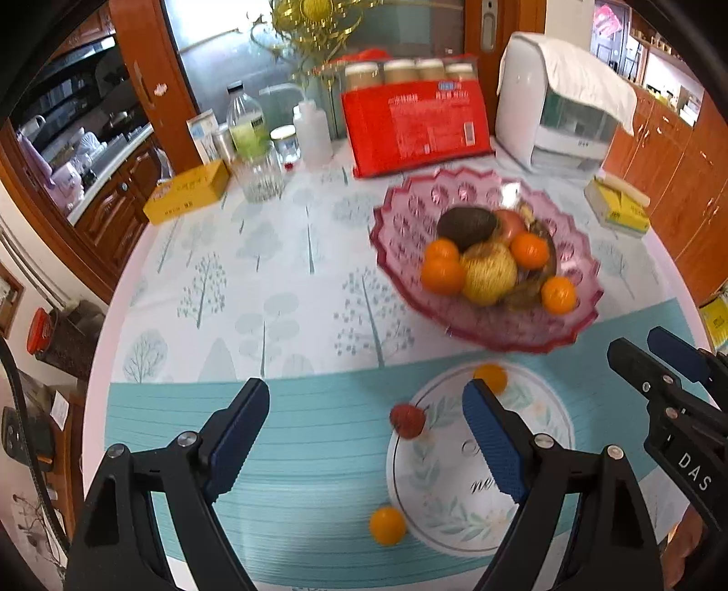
**what depth is the tree-printed tablecloth at x=255, y=273 at
a) 36 centimetres
b) 51 centimetres**
a

**How far does the point at x=268, y=485 lie from the point of view of this shot?
a) 37 centimetres
b) 22 centimetres
c) 13 centimetres**
b

**In this image, is the point at x=563, y=152 over 22 centimetres away from the camera?
a) No
b) Yes**
b

**distance from camera to the point at x=214, y=301?
a) 48 centimetres
b) 34 centimetres**
b

**For this image, determine the depth of the point at x=454, y=240.
a) 30 centimetres
b) 64 centimetres**
a

**For this image, determine the depth of the point at x=208, y=274.
a) 65 centimetres
b) 203 centimetres
c) 37 centimetres
d) 115 centimetres**
c

**How far away does the point at x=123, y=298 sit from the point where this was shot?
a) 36 centimetres
b) 69 centimetres**
a

